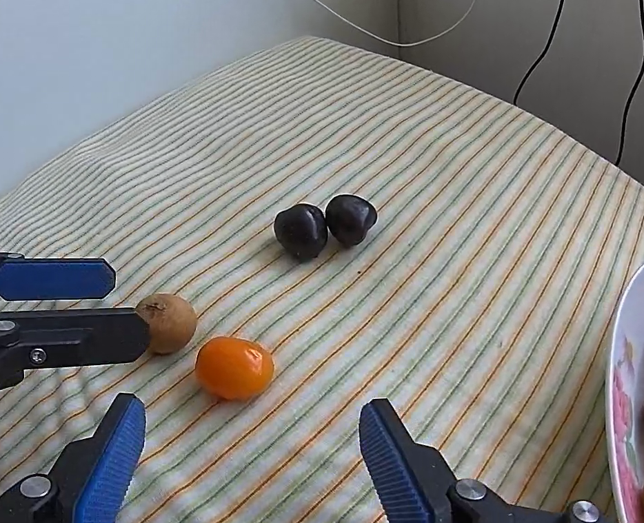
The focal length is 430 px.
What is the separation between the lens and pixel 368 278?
0.195 metres

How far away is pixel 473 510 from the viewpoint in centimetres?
6.9

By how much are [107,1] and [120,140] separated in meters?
0.121

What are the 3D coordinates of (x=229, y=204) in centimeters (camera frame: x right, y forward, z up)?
(-5.1, 23.0, 3.2)

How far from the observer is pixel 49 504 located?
5.8cm

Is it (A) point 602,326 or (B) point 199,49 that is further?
(B) point 199,49

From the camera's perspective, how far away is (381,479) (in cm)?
9.7

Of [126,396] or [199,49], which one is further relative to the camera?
[199,49]

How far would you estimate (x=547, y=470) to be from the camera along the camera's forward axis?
131 millimetres

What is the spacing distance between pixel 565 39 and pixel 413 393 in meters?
0.399

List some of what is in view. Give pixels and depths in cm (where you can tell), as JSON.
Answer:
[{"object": "brown fruit", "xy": [170, 322], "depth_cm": 15.9}, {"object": "small orange", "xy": [234, 368], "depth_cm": 14.6}, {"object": "flowered bowl", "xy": [625, 384]}]

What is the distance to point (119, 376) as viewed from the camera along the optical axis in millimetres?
161

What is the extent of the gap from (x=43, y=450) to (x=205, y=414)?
0.074 m

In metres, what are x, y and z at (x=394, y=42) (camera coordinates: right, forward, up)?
(0.110, 0.525, 0.300)

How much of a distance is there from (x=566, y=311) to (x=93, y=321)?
19.7 cm

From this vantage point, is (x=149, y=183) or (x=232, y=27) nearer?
(x=149, y=183)

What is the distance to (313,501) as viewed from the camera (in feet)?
0.419

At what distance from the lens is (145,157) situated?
273 mm
